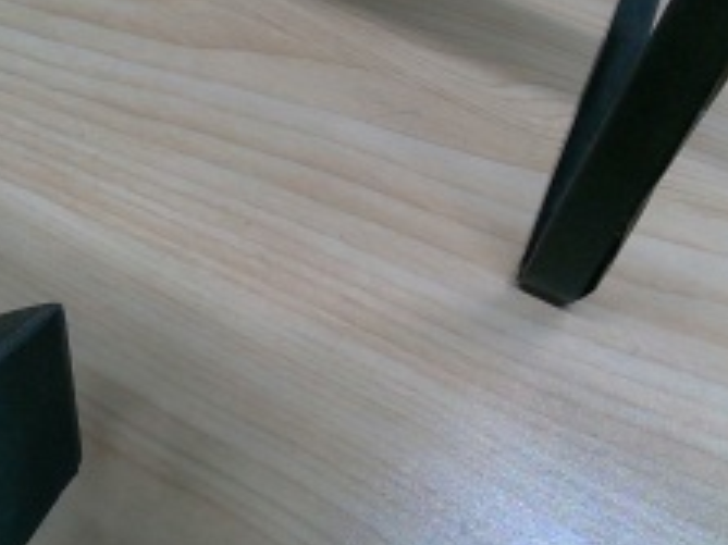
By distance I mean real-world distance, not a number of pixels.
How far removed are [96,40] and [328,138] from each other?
0.066 meters

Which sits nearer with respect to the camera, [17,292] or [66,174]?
[17,292]

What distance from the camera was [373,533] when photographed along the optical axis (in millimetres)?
113

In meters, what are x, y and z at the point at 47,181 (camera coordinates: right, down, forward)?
(-0.066, -0.019, 0.147)

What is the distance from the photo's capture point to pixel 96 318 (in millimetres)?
129

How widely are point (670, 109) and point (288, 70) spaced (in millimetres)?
106

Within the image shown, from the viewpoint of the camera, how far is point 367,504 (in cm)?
11.6

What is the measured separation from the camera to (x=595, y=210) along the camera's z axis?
0.128 metres

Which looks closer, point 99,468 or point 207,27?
point 99,468

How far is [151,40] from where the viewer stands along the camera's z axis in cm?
18.5

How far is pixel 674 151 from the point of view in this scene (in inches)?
4.53

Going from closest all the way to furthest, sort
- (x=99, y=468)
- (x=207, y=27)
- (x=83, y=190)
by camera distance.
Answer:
(x=99, y=468) < (x=83, y=190) < (x=207, y=27)

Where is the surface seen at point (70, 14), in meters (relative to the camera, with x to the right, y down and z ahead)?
(-0.078, -0.068, 0.186)

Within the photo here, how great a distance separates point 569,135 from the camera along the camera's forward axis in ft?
0.627

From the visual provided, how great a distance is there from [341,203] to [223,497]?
0.235 ft

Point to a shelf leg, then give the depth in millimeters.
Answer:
(641, 96), 110 millimeters

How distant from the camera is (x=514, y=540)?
116 mm

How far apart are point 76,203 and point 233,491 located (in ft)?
0.230
